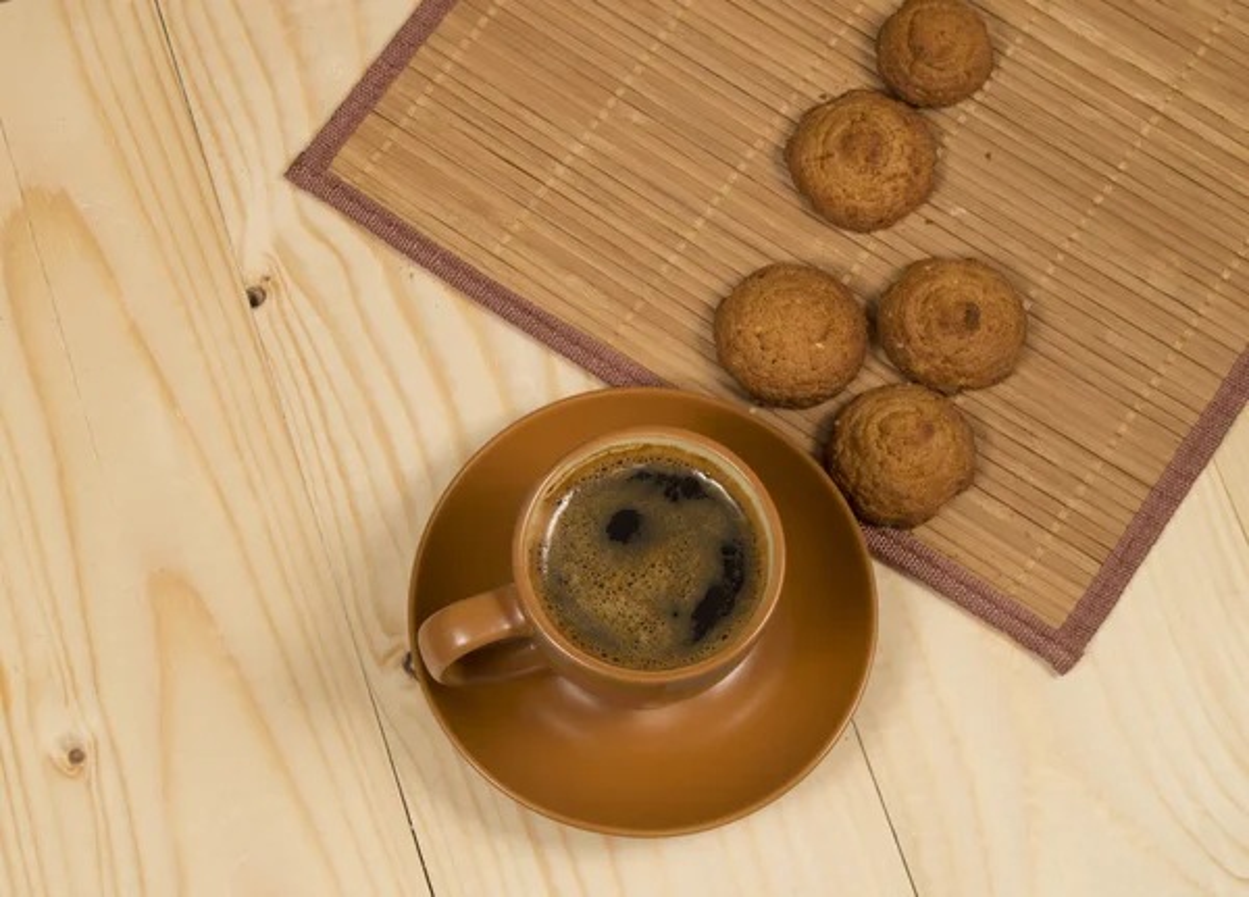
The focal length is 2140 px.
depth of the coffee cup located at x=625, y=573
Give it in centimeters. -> 61.4
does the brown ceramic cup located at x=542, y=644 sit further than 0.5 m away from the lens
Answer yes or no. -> yes
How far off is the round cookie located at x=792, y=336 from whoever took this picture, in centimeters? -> 67.7
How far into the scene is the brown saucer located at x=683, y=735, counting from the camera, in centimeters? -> 64.4
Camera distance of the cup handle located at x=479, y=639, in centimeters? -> 59.1
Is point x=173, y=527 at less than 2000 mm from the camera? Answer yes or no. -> yes
